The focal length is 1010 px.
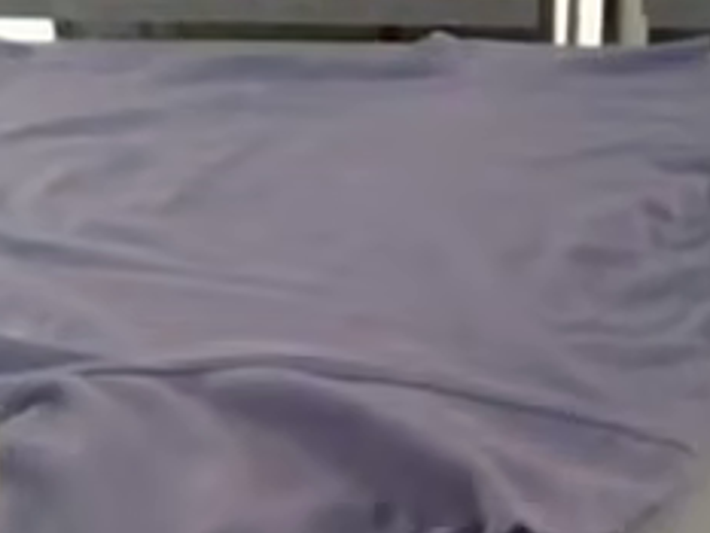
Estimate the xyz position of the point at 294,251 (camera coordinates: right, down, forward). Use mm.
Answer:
(-26, -5, 433)

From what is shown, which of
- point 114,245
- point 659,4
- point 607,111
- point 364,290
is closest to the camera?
point 364,290

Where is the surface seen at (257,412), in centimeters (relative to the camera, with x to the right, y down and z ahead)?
(-3.0, 4.5, 30.7)

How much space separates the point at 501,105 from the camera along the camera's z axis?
585mm

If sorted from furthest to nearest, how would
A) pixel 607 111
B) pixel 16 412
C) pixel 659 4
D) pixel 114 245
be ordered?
1. pixel 659 4
2. pixel 607 111
3. pixel 114 245
4. pixel 16 412

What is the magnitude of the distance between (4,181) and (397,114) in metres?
0.21

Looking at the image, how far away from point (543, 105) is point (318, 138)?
0.13 meters

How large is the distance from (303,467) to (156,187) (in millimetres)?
256

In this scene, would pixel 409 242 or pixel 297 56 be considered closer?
pixel 409 242

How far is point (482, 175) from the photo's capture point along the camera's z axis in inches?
19.35

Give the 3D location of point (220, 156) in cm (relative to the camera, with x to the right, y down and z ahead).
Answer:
(-7.0, -5.5, 54.1)

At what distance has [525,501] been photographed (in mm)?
270

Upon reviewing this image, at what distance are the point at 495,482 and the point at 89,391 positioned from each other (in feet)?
0.43

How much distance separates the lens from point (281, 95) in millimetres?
627

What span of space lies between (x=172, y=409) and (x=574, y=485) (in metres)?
0.12

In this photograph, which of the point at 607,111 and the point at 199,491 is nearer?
the point at 199,491

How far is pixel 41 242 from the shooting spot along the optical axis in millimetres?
452

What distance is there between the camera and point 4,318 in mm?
390

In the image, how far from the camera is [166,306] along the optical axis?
0.39 metres

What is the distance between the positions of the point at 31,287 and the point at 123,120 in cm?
21.7

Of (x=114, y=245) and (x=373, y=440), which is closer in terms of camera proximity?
(x=373, y=440)

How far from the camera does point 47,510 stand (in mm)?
272

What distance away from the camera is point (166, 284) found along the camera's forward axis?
40.9cm
